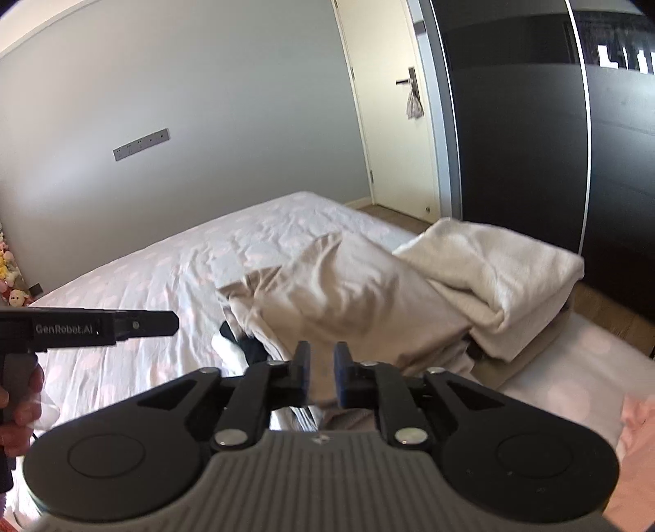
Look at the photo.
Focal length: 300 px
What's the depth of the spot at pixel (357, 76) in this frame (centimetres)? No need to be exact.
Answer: 201 centimetres
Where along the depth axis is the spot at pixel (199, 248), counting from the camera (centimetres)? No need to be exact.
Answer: 110 centimetres
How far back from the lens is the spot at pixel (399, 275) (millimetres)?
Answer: 334 millimetres
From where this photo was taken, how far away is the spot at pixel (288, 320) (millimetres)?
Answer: 291 millimetres
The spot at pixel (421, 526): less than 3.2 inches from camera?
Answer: Yes
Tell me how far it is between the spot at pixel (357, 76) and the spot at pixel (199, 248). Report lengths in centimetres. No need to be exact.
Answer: 185 centimetres
